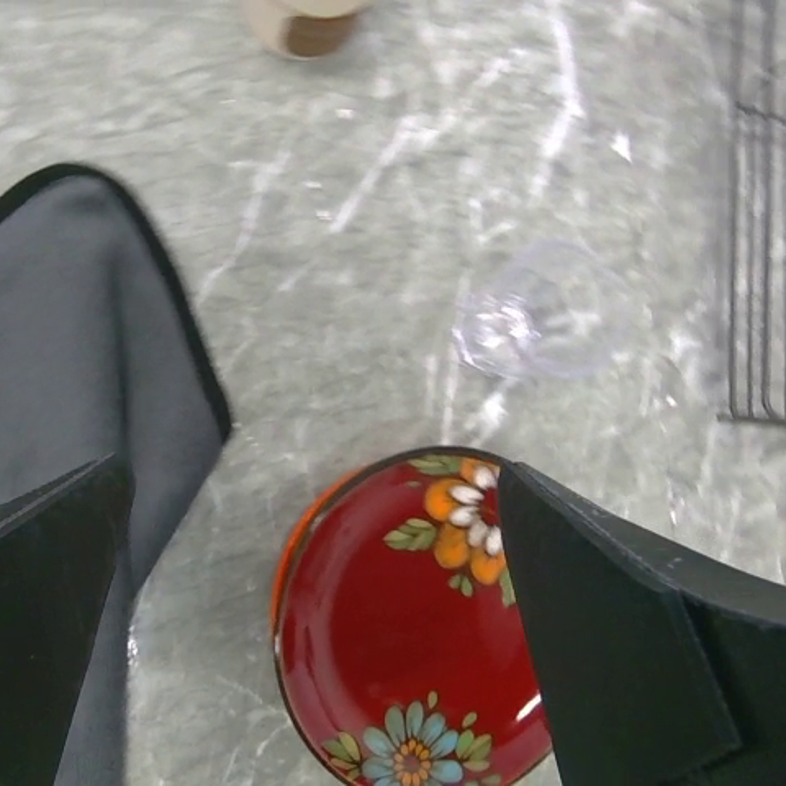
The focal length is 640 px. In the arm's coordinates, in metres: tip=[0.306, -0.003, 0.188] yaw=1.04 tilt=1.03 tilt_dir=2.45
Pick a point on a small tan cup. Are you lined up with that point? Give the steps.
Small tan cup: pixel (295, 28)
Going straight down, the gripper lands at: (234, 474)
Gap right in the image: about 0.018 m
Gap up in the image: about 0.218 m
Image right, in the arm's axes = (cos(yaw), sin(yaw)) = (cos(1.04), sin(1.04)) = (0.506, 0.862)
Image up, in the arm's axes = (-sin(yaw), cos(yaw)) = (-0.862, 0.506)
Move = gap right * image right + gap up * image up = 0.018 * (0.506, 0.862) + 0.218 * (-0.862, 0.506) = (-0.179, 0.126) m
Target = tip + move = (0.306, -0.003) + (-0.179, 0.126) = (0.127, 0.123) m
Length of the move = sqrt((-0.179)^2 + 0.126^2) = 0.219 m
Lined up (within 0.02 m)? 0.219 >= 0.02, so no
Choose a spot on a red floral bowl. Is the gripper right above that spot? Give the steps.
Red floral bowl: pixel (408, 680)
Going straight down, the gripper lands at: (234, 474)
Gap right in the image: about 0.081 m
Gap up in the image: about -0.094 m
Image right, in the arm's axes = (cos(yaw), sin(yaw)) = (cos(1.04), sin(1.04)) = (0.506, 0.862)
Image up, in the arm's axes = (-sin(yaw), cos(yaw)) = (-0.862, 0.506)
Move = gap right * image right + gap up * image up = 0.081 * (0.506, 0.862) + (-0.094) * (-0.862, 0.506) = (0.122, 0.022) m
Target = tip + move = (0.306, -0.003) + (0.122, 0.022) = (0.428, 0.019) m
Length of the move = sqrt(0.122^2 + 0.022^2) = 0.124 m
Lined up (within 0.02 m)? 0.124 >= 0.02, so no
